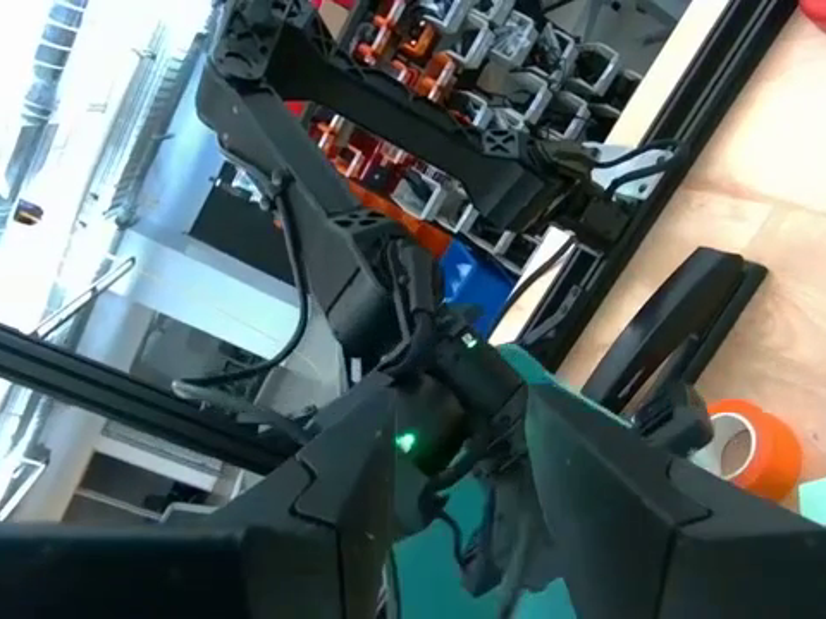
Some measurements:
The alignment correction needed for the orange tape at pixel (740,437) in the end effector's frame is 0.19 meters right and 0.13 meters down.
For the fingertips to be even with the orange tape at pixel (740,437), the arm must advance 0.20 meters.
